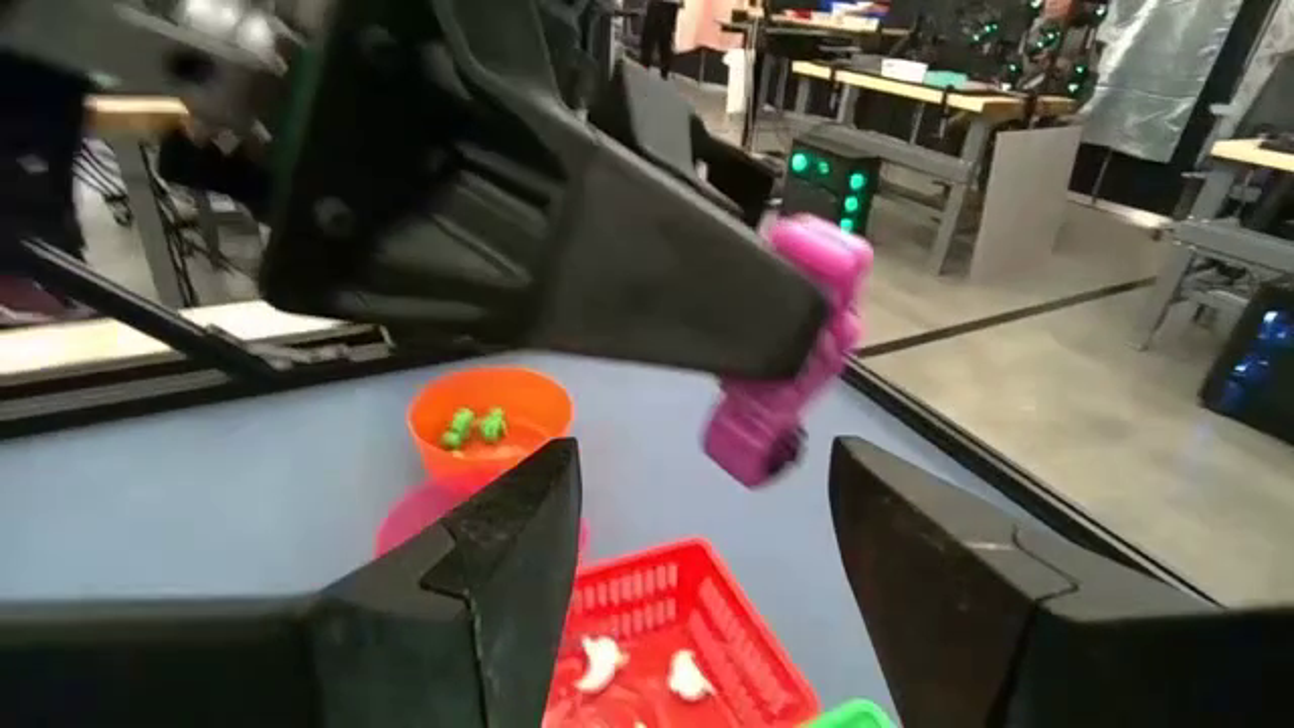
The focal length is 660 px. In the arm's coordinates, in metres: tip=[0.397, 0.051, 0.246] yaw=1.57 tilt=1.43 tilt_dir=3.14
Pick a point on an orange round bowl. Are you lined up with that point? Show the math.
Orange round bowl: at (488, 387)
Where the gripper would land if lowered vertically: (710, 478)
Offset right in the image ≈ -0.130 m
Offset up in the image ≈ 0.366 m
Image right, in the arm's axes = (cos(yaw), sin(yaw)) = (cos(1.57), sin(1.57)) = (0.001, 1.000)
Image up, in the arm's axes = (-sin(yaw), cos(yaw)) = (-1.000, 0.001)
Move = offset right · image right + offset up · image up = -0.130 · (0.001, 1.000) + 0.366 · (-1.000, 0.001) = (-0.366, -0.130) m
Goal = tip + move = (0.397, 0.051) + (-0.366, -0.130) = (0.031, -0.079) m
Length of the move = √((-0.366)² + (-0.130)²) = 0.388 m
Lined up (within 0.02 m)? 0.388 ≥ 0.02, so no
